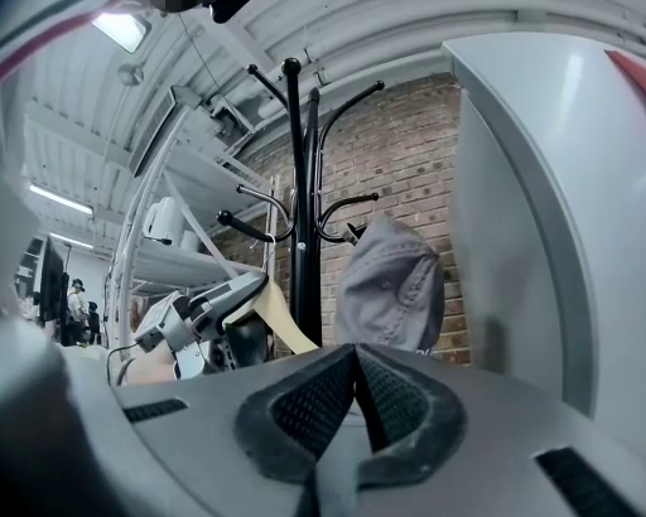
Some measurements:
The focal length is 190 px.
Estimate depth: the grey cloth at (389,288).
19.6 cm
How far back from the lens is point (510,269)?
16.1 cm
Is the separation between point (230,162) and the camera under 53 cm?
No
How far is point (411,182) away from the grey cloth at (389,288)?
73.5 cm
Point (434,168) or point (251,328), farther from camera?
Point (434,168)
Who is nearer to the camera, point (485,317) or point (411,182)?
Point (485,317)
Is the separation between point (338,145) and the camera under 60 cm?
No
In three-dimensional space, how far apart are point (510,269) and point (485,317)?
18.9 cm
